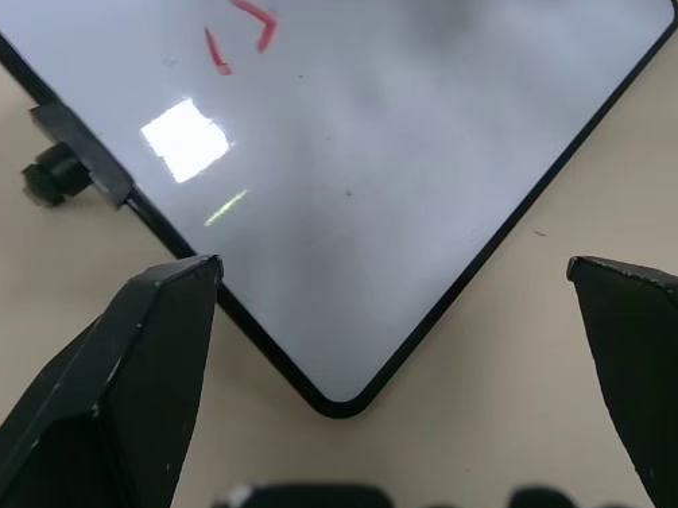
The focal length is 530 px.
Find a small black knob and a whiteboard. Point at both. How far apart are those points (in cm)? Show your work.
Small black knob: pixel (55, 173), depth: about 13.1 cm
Whiteboard: pixel (380, 173), depth: about 17.3 cm
Difference in the image plane: about 8.3 cm
Depth difference = 17.3 - 13.1 = 4.2 cm
Distance = sqrt(difference in the image plane^2 + depth difference^2) = sqrt(8.3^2 + 4.2^2) = 9.3 cm
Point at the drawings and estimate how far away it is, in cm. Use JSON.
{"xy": [268, 26], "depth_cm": 16.4}
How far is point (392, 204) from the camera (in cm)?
17.3
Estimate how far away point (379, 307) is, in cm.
16.5
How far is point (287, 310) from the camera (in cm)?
15.2
